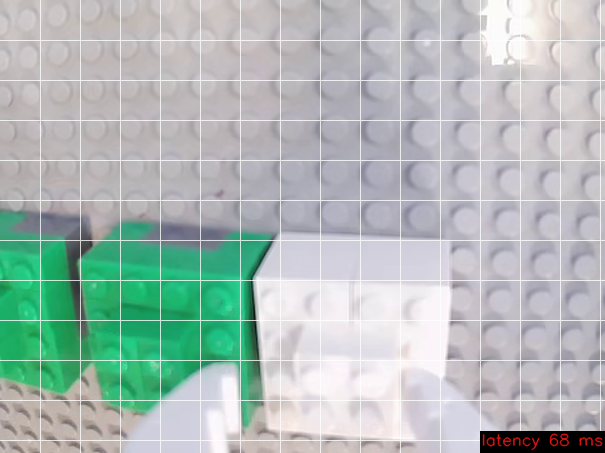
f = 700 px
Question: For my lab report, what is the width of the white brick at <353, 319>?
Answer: 33mm

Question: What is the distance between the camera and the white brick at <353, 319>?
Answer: 115mm

